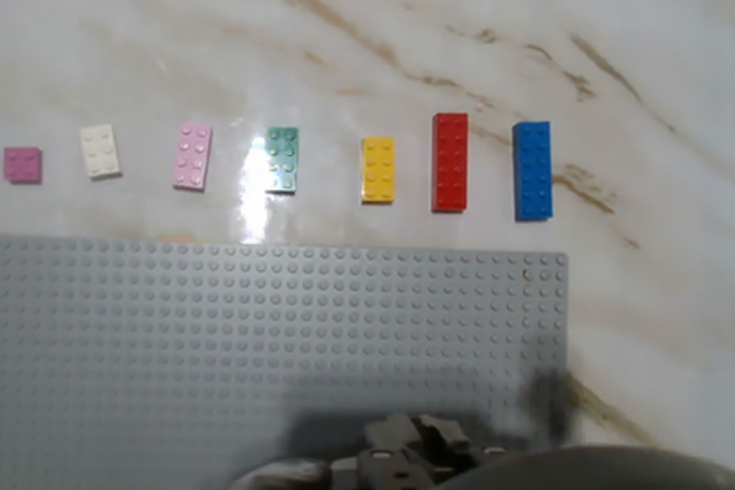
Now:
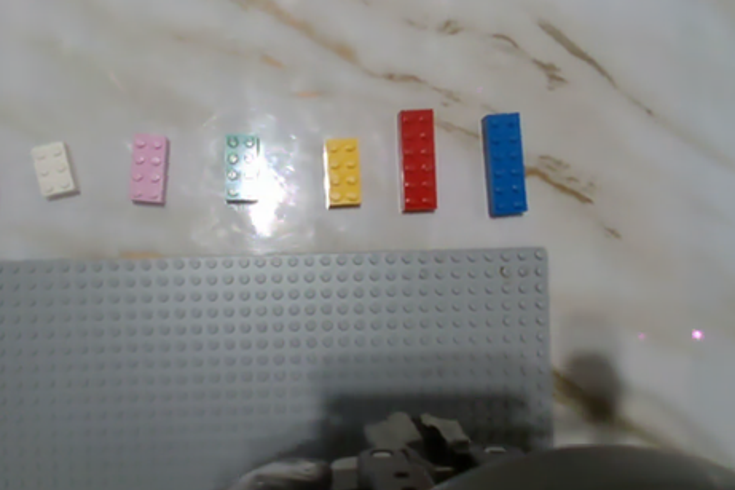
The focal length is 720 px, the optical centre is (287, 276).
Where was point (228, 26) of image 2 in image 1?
[275, 23]
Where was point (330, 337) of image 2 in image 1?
[355, 329]
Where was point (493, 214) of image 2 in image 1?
[519, 218]
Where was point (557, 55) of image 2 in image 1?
[587, 68]
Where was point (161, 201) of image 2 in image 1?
[202, 188]
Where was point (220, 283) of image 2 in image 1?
[253, 270]
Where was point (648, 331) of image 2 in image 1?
[660, 339]
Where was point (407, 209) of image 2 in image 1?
[437, 209]
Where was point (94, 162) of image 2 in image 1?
[138, 146]
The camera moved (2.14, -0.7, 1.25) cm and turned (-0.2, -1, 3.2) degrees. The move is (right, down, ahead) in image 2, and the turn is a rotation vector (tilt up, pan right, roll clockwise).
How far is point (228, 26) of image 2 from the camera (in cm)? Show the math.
Match in image 1: (275, 23)
Lens distortion: small
With the camera's turn undone = (275, 23) rotated by (0.2, 1, -3.2) degrees = (273, 21)
Disparity in x = 273 - 228 = 45 px
Pixels from centre = 273 - 287 = -14 px
Depth = (focal length × move right - pixels from centre × move ahead) / disparity = (720 × 2.14 - (-14) × 1.25) / 45 = (1540.8 - (-17.5)) / 45 = 1558.3 / 45 = 34.6 cm
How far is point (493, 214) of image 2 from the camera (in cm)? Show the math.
Match in image 1: (519, 218)
Lens distortion: small
With the camera's turn undone = (519, 218) rotated by (0.2, 1, -3.2) degrees = (529, 202)
Disparity in x = 529 - 493 = 36 px
Pixels from centre = 529 - 287 = 242 px
Depth = (focal length × move right - pixels from centre × move ahead) / disparity = (720 × 2.14 - 242 × 1.25) / 36 = (1540.8 - 302.5) / 36 = 1238.3 / 36 = 34.4 cm
